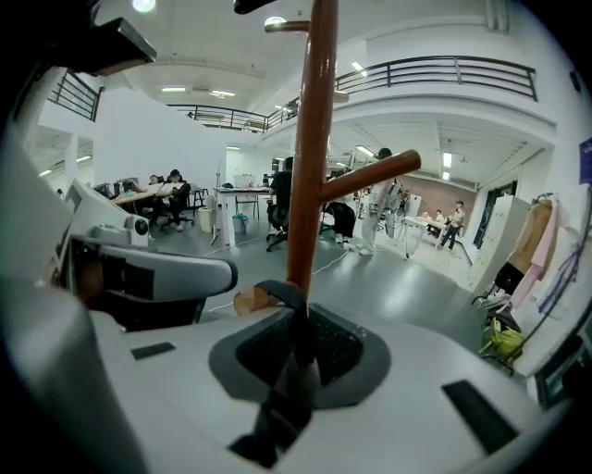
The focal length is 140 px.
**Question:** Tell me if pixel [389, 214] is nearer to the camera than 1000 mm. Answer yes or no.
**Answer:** no

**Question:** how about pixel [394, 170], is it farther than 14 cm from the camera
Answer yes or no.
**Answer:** no

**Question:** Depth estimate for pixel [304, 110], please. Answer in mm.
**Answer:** about 105 mm

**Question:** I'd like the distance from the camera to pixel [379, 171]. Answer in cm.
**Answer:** about 10.4 cm

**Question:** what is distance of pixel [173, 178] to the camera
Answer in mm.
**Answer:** about 2366 mm

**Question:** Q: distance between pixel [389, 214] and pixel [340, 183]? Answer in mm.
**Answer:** about 2235 mm

